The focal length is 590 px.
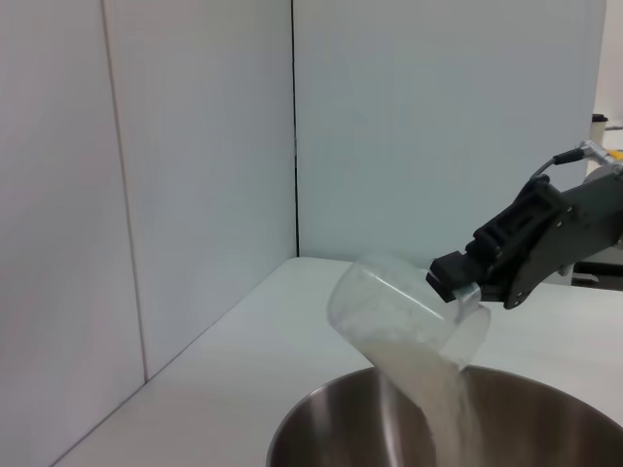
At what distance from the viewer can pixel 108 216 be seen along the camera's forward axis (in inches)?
19.40

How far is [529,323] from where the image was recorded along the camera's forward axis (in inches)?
27.01

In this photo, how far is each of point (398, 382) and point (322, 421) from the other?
2.52 inches

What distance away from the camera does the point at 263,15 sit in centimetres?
71.8

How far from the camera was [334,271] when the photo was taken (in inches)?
33.58

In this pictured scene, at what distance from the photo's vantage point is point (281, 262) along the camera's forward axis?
0.882 m

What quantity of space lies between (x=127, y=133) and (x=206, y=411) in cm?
25.5

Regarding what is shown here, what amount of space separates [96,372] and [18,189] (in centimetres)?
18.4

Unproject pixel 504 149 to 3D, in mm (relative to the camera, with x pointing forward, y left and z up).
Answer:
(769, -257, 112)

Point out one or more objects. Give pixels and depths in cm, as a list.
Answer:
- steel bowl (407,438): 41.9 cm

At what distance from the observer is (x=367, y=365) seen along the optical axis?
606mm

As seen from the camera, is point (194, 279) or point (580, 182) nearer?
point (194, 279)

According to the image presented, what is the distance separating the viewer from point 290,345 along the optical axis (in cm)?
64.9

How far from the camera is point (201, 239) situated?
0.643m

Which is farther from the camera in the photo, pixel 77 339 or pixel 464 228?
pixel 464 228

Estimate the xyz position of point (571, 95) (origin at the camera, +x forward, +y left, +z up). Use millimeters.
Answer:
(720, -321, 169)

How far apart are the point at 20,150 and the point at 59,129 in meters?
0.038

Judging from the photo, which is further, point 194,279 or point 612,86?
point 612,86
